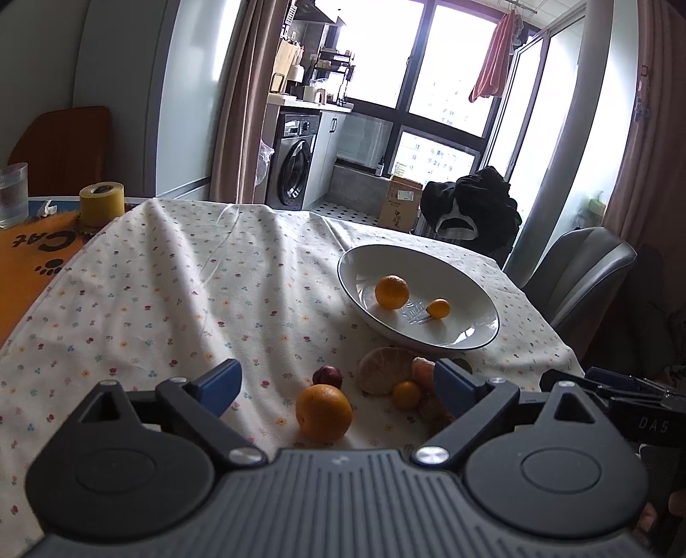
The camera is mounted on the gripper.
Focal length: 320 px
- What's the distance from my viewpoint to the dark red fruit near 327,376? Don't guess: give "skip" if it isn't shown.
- about 248 millimetres
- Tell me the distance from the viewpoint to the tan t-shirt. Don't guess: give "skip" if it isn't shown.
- skip
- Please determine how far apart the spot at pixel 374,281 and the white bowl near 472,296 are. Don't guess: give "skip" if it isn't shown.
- about 134 millimetres
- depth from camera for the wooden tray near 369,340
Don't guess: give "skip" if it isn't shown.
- skip
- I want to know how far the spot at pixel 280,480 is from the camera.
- about 52 millimetres
